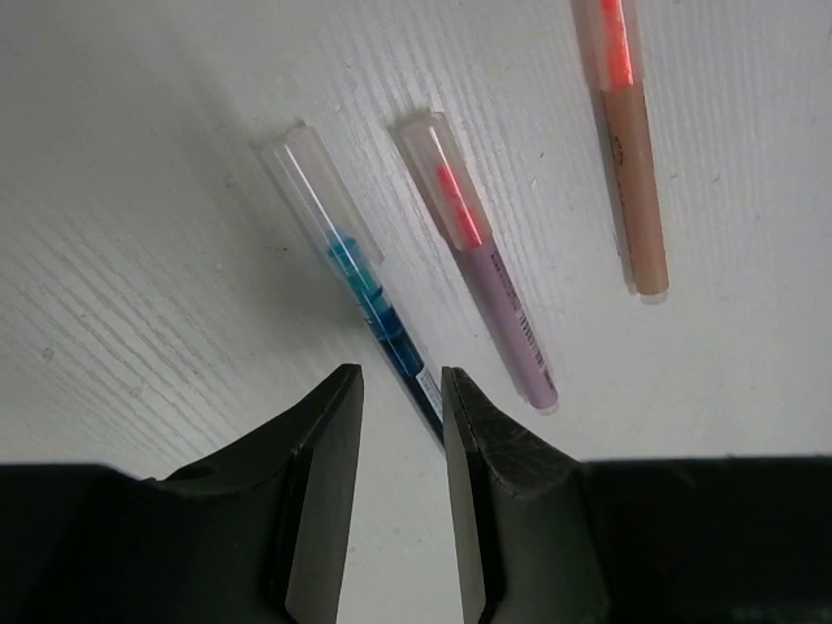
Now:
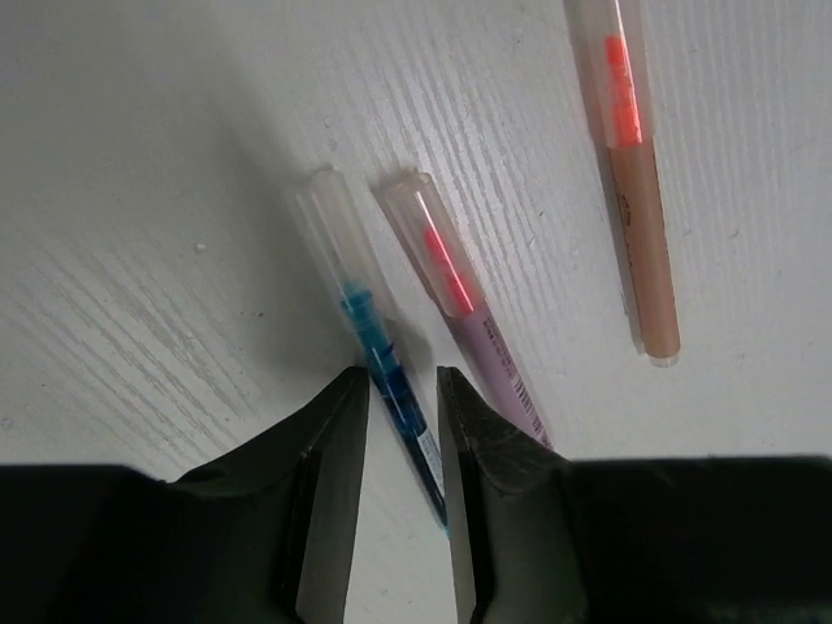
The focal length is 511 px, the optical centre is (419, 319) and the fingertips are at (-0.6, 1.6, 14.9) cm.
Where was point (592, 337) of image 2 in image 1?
[588, 276]
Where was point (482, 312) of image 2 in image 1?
[489, 246]
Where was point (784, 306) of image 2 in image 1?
[762, 250]
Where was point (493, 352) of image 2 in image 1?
[499, 285]
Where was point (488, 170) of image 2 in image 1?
[493, 113]
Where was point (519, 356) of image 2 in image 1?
[522, 293]
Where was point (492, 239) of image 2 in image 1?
[496, 179]
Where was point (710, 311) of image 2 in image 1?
[695, 253]
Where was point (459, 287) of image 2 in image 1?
[468, 221]
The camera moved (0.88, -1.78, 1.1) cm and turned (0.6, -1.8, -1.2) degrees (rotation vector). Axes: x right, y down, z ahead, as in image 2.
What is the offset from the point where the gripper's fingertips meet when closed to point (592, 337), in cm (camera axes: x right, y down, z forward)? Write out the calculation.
Same point in image 1: (588, 276)
Lens distortion: small
Without the rotation = (588, 276) rotated by (-0.6, 1.8, 1.2) degrees = (607, 285)
Disparity in y = 285 - 337 = -52 px
Pixels from centre = 285 - 319 = -34 px
Depth = (focal length * move down - pixels from centre * move ahead) / disparity = (511 * (-1.78) - (-34) * 1.1) / (-52) = (-909.58 - (-37.4)) / (-52) = -872.18 / (-52) = 16.8 cm
Right of the camera = (x - centre x) * depth / focal length = (592 - 419) * 16.8 / 511 = 5.7 cm
Down from the camera = (y - centre y) * depth / focal length = (337 - 319) * 16.8 / 511 = 0.6 cm
From the fingertips = (right, down, depth) - fingertips = (5.7, 0.6, 16.8) - (-0.6, 1.6, 14.9) = (6.3, -1.0, 1.9) cm
Between the fingers? no
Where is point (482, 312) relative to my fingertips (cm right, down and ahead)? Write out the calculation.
Same point in image 1: (489, 246)
Lens distortion: small
Without the rotation = (489, 246) rotated by (-0.6, 1.8, 1.2) degrees = (507, 253)
Disparity in y = 253 - 312 = -59 px
Pixels from centre = 253 - 319 = -66 px
Depth = (focal length * move down - pixels from centre * move ahead) / disparity = (511 * (-1.78) - (-66) * 1.1) / (-59) = (-909.58 - (-72.6)) / (-59) = -836.98 / (-59) = 14.2 cm
Right of the camera = (x - centre x) * depth / focal length = (482 - 419) * 14.2 / 511 = 1.8 cm
Down from the camera = (y - centre y) * depth / focal length = (312 - 319) * 14.2 / 511 = -0.2 cm
From the fingertips = (right, down, depth) - fingertips = (1.8, -0.2, 14.2) - (-0.6, 1.6, 14.9) = (2.4, -1.8, -0.7) cm
Between the fingers? maybe
